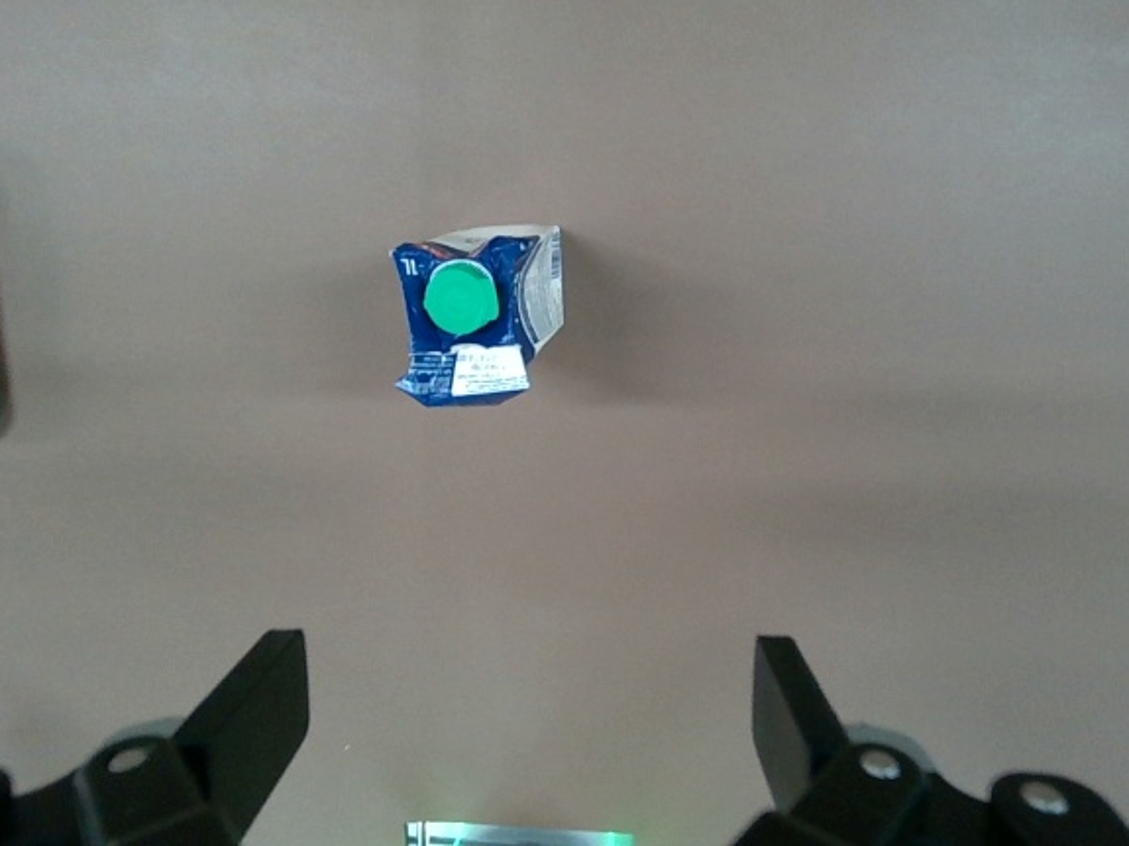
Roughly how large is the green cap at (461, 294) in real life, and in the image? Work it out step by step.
True size ~ 3.4 cm
Edges: (461, 260), (461, 334)
Apparent size = 334 - 260 = 74 px
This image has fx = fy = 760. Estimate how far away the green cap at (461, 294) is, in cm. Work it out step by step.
Distance from the camera = focal length * true size / apparent size = 760 * 3.4 / 74 = 34.9 cm
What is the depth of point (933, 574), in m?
0.582
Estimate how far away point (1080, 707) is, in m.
0.605
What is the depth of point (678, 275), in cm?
53.6
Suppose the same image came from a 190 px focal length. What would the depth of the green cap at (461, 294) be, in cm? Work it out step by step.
Distance from the camera = focal length * true size / apparent size = 190 * 3.4 / 74 = 8.7 cm
